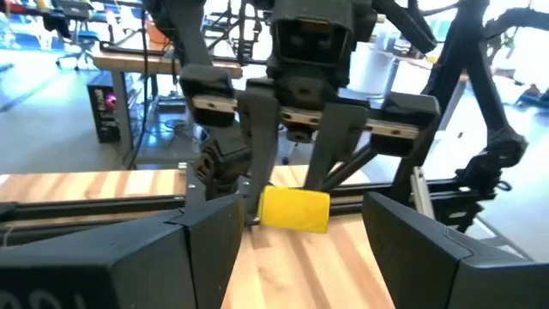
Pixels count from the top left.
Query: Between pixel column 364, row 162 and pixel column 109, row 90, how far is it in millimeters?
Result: About 2222 millimetres
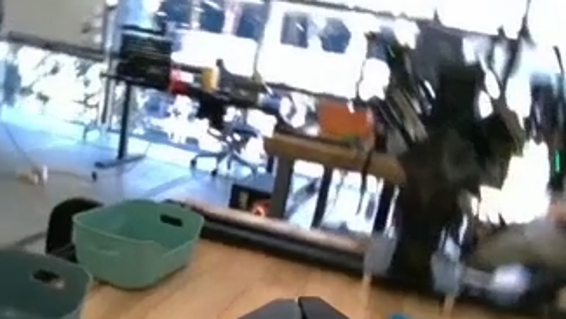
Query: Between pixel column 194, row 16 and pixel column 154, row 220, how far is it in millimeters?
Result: About 3987 millimetres
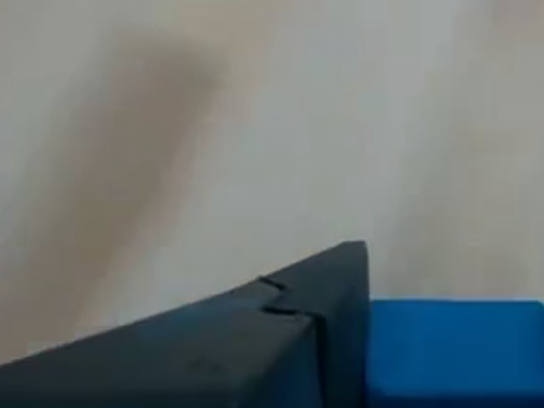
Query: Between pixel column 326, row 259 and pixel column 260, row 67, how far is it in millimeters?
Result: About 70 millimetres
